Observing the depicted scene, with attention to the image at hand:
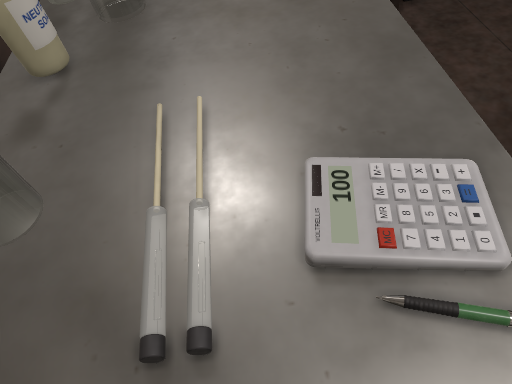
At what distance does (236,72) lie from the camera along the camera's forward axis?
17.59 inches

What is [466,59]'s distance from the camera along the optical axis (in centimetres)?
184.9

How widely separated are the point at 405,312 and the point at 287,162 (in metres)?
0.166

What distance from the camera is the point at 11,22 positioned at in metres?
0.433

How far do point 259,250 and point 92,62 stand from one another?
0.390 m

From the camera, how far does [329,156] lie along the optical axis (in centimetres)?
34.5

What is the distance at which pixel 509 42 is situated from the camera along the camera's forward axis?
6.191 ft

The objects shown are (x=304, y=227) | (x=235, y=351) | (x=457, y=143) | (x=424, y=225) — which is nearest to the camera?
(x=235, y=351)

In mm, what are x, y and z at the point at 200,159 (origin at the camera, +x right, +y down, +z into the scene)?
(-54, -32, 348)

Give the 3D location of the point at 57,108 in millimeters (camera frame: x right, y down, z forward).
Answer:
(-248, -104, 449)

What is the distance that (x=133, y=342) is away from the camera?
26.2 centimetres

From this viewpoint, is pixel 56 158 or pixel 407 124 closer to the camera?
pixel 407 124

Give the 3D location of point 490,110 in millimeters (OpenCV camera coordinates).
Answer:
(1054, -366, 1614)

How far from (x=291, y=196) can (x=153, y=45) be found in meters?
0.336

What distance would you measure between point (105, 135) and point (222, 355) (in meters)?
0.279

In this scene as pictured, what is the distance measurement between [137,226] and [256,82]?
0.221 metres

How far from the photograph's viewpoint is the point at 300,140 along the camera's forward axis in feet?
1.189

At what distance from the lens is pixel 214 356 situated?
0.249 meters

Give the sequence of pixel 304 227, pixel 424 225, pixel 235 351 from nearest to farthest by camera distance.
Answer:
pixel 235 351 < pixel 424 225 < pixel 304 227

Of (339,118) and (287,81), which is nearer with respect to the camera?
(339,118)

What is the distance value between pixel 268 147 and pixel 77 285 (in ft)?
0.694

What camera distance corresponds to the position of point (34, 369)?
0.850 feet
